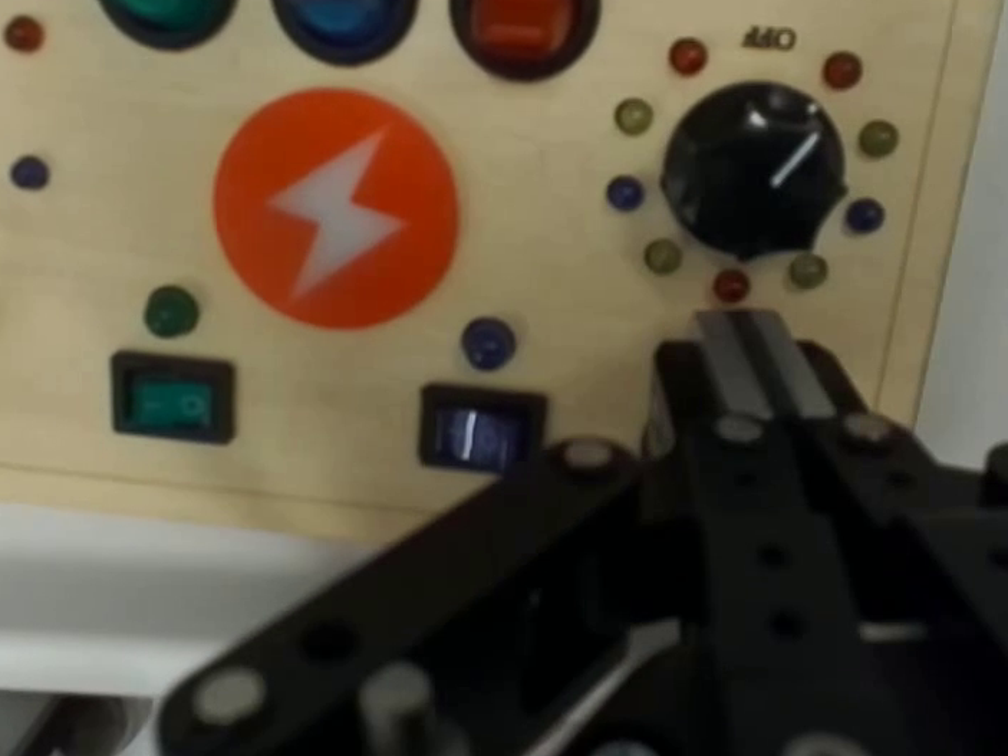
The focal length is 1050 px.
range to the blue rocker switch @ (x=481, y=434) - 17.7 cm
required jaw opening for the black dial - 2.5 cm
the wooden board depth - 16.4 cm
deeper of the green rocker switch @ (x=173, y=397) and the black dial - The green rocker switch
straight-line distance the wooden board @ (x=553, y=178) to the blue rocker switch @ (x=481, y=434) - 4.5 cm
